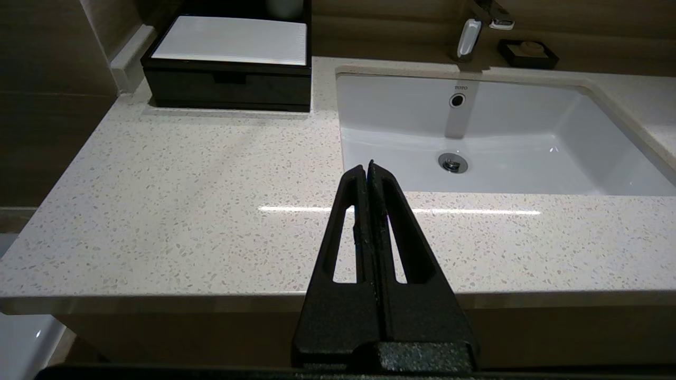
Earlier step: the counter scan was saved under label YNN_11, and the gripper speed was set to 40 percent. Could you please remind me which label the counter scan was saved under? YNN_11
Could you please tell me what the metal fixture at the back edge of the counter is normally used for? It is a tap, normally used to run water for washing.
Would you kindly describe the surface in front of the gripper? A pale, speckled stone-look countertop
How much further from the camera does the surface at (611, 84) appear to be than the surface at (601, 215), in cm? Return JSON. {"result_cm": 22.9}
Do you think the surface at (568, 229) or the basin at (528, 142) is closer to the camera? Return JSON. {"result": "surface at (568, 229)"}
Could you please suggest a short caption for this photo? Robot gripper above a bathroom counter
